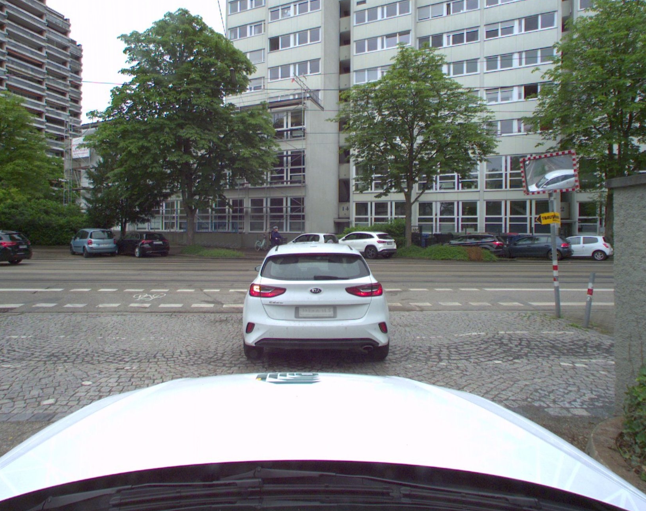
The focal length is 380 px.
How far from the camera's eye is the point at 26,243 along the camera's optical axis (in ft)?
48.3

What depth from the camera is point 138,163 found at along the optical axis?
21547mm

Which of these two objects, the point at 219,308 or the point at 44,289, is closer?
the point at 219,308

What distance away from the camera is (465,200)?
1364 inches

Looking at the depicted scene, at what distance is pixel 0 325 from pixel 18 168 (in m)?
18.6

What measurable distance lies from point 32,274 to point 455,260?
19481mm

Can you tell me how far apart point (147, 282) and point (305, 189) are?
20.3 meters

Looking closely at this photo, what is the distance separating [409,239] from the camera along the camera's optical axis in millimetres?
24544

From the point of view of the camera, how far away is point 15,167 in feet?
64.7

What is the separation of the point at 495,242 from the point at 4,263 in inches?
960

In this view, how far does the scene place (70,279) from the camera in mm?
11267

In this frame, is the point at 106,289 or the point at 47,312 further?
the point at 106,289

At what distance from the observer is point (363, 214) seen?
3906 cm

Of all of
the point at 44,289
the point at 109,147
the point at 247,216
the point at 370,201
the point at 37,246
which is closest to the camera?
the point at 44,289

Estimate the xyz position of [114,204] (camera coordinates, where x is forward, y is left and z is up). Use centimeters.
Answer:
(2434, 1416, 336)

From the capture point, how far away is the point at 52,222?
2536cm

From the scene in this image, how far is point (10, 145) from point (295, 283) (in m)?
28.1

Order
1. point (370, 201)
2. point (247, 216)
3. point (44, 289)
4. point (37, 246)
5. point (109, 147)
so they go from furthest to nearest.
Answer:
point (370, 201) → point (247, 216) → point (109, 147) → point (37, 246) → point (44, 289)

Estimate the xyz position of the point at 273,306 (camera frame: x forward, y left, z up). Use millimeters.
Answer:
(4394, 587, -570)

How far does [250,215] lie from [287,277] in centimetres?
2822

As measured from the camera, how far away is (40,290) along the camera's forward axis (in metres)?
9.55

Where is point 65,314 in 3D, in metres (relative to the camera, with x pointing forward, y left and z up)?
(7.24, 5.17, -1.16)

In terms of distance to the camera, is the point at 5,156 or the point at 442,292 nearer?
the point at 442,292
